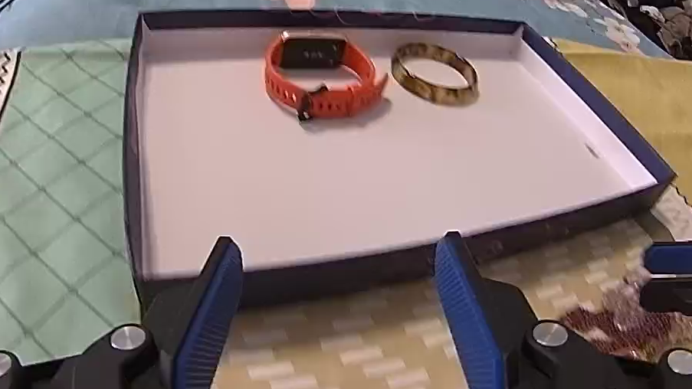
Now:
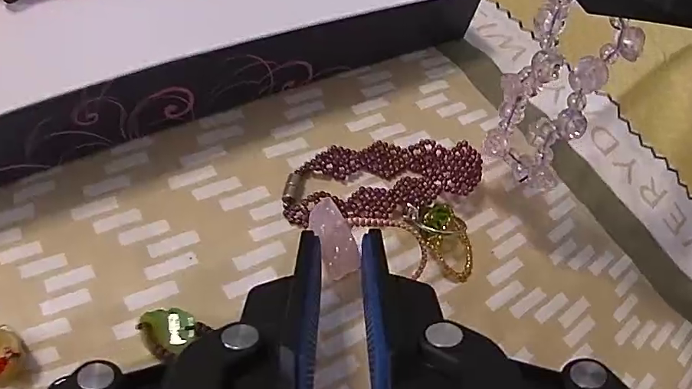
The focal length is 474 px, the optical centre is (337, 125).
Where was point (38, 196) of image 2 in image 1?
[373, 310]
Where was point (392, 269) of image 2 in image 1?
hidden
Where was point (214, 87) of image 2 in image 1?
[513, 243]
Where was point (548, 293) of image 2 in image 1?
out of view
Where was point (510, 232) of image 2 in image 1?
hidden
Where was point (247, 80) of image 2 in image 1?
[532, 239]
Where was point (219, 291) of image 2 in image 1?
out of view
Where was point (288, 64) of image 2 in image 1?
[558, 230]
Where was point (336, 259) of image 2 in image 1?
hidden
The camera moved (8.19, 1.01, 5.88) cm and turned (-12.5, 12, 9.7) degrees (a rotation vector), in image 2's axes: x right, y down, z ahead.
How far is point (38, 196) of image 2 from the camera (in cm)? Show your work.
In image 1: (373, 310)
Lens distortion: too large to triangulate
Depth by eye: about 13.0 cm
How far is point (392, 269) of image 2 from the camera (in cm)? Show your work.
In image 1: hidden, so can't triangulate
Depth by eye: about 14.2 cm
